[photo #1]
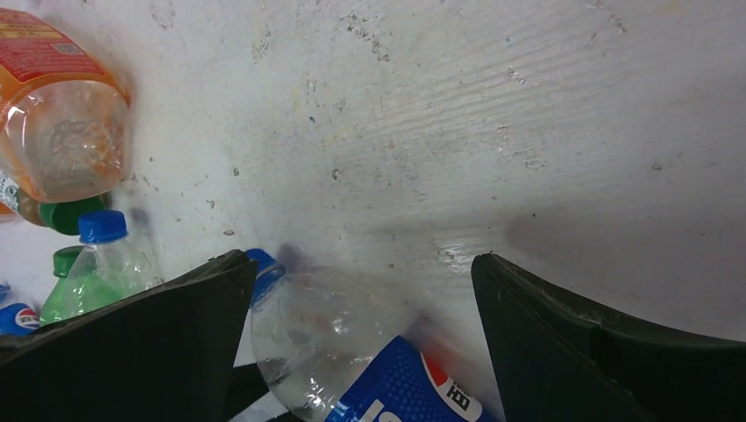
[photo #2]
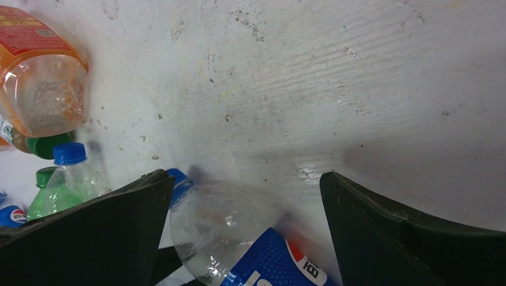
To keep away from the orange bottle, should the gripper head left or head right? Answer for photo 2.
right
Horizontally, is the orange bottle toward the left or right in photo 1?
left
